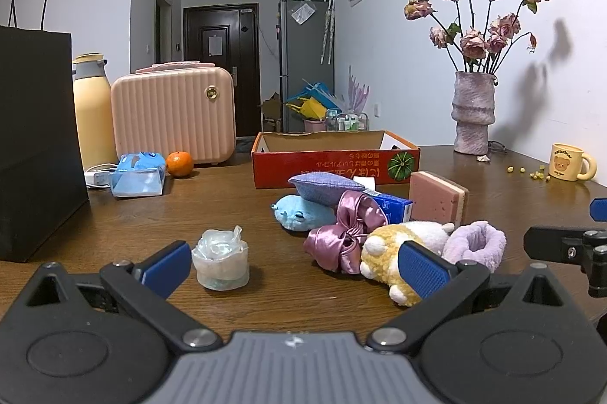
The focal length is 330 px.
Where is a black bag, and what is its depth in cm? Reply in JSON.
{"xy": [16, 166], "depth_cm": 32.2}
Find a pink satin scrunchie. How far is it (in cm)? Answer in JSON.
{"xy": [334, 245], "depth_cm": 32.4}
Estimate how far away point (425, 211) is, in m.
0.437
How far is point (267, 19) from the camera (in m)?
4.706
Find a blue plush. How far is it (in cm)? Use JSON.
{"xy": [296, 213], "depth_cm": 41.8}
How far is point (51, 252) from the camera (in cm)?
35.2
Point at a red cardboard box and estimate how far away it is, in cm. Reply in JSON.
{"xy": [380, 154], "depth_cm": 60.7}
